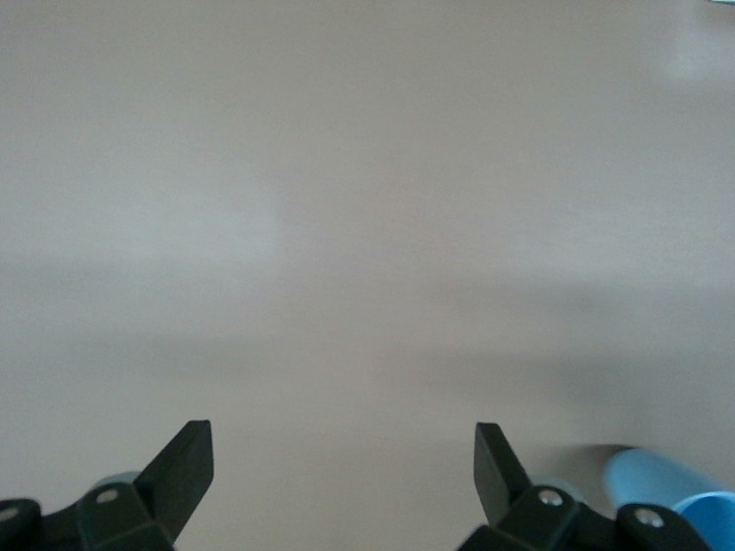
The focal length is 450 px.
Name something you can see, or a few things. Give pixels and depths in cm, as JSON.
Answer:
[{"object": "blue cup", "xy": [659, 483], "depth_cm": 34.3}]

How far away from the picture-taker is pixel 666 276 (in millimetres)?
399

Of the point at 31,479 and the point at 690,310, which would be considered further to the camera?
the point at 31,479

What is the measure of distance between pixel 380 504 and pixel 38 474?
0.333 metres

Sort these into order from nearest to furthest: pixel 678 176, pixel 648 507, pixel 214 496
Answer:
pixel 648 507 → pixel 678 176 → pixel 214 496

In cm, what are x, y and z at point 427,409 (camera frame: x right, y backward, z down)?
(5.3, -41.3, 12.0)

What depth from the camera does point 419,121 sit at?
402 millimetres

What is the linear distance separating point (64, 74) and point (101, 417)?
0.326 m

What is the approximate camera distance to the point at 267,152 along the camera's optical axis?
408 millimetres

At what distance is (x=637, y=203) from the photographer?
1.305ft

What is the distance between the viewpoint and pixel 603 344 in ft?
1.326

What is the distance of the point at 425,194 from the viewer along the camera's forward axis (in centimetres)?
40.5

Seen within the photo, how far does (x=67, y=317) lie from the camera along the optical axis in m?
0.422

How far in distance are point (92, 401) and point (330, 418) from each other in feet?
0.755

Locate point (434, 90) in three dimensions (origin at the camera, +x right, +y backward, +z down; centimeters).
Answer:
(5.7, -40.1, -17.2)

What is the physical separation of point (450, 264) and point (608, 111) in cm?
19.6

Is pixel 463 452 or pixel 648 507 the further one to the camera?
pixel 463 452

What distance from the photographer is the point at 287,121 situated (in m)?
0.407
